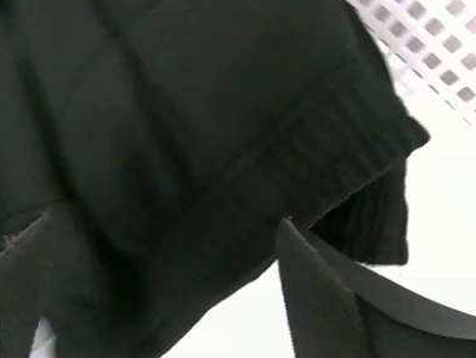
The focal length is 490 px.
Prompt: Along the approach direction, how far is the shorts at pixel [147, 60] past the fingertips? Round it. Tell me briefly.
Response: Around 6 cm to go.

